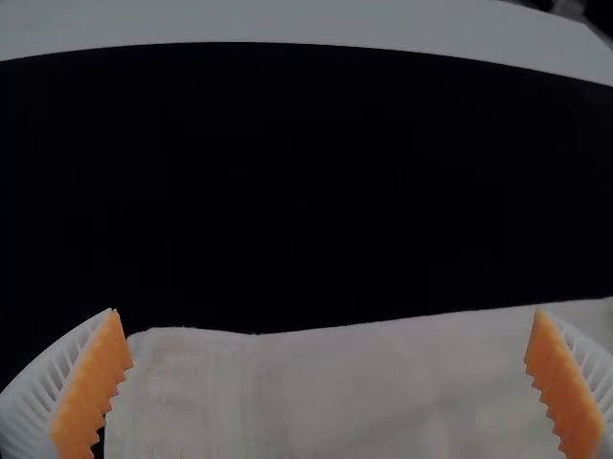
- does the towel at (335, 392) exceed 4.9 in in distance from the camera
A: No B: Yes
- B
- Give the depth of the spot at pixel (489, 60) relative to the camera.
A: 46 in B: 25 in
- B
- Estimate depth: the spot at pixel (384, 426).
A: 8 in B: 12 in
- B
